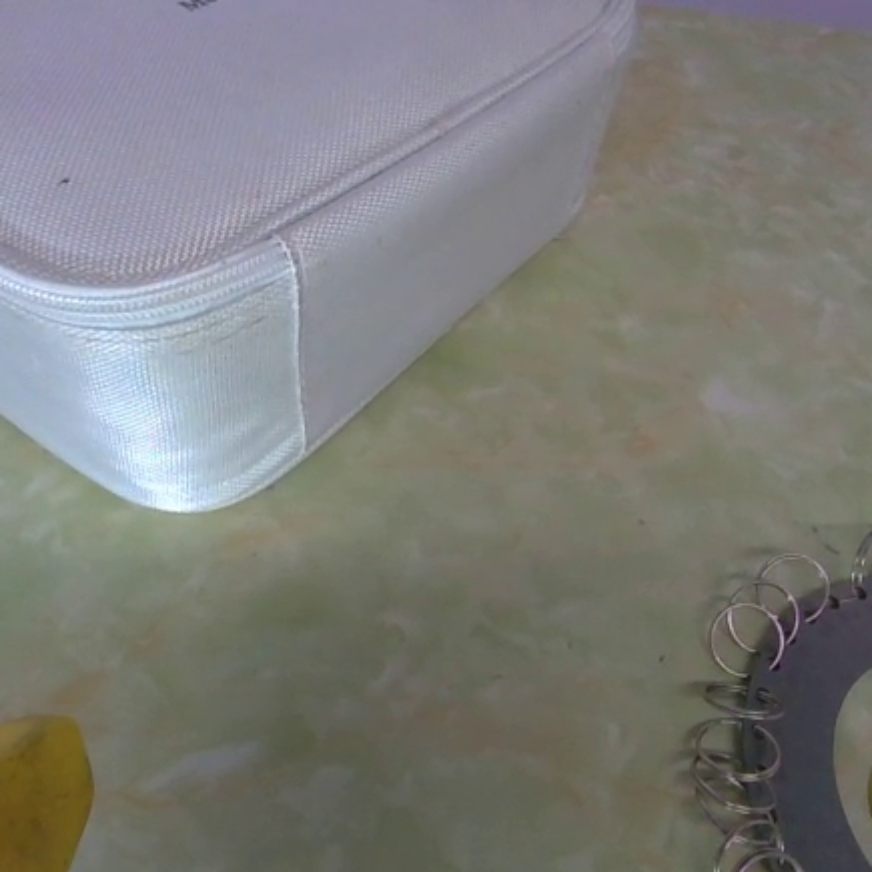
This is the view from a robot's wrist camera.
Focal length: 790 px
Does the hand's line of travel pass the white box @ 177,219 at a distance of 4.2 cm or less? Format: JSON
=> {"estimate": false}
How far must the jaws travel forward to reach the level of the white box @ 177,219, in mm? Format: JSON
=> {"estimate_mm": 116}
